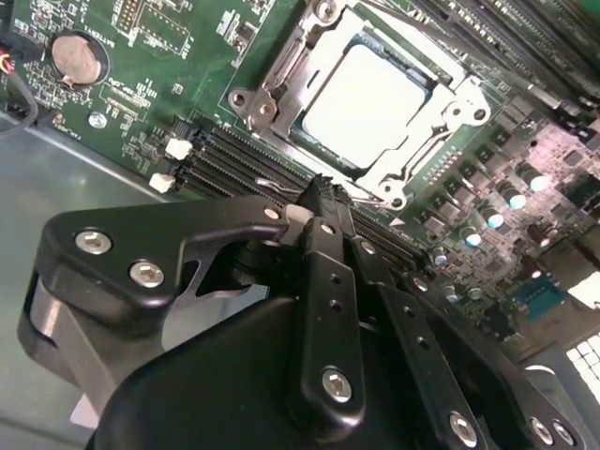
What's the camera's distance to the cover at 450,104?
~160 mm.
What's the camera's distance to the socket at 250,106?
~167 mm.
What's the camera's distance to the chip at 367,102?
~160 mm.
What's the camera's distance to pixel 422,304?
~108 mm.
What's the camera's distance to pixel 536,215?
~195 mm.
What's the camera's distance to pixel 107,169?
~184 mm.
